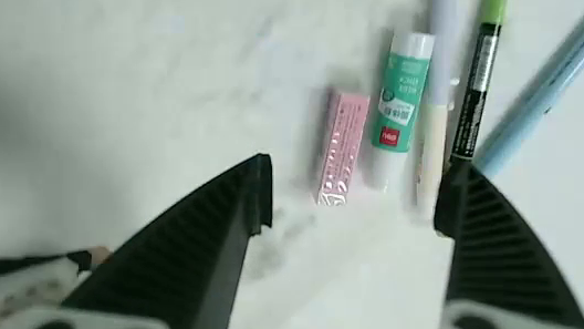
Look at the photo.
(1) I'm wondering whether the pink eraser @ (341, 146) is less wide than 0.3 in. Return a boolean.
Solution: False
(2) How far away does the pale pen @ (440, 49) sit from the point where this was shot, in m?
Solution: 0.258
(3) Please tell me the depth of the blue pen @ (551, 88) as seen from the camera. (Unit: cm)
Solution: 27.0
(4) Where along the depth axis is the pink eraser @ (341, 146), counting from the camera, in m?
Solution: 0.255
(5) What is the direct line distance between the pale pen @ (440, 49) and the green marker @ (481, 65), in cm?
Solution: 2.3
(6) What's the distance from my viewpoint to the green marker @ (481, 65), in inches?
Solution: 10.2
